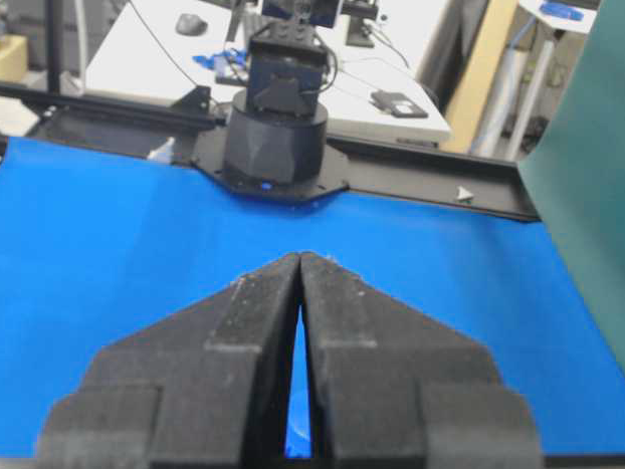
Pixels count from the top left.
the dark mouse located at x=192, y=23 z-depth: 141.3 centimetres
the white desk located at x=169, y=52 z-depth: 127.2 centimetres
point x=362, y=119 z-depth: 113.3 centimetres
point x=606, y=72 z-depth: 68.9 centimetres
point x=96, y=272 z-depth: 60.9 centimetres
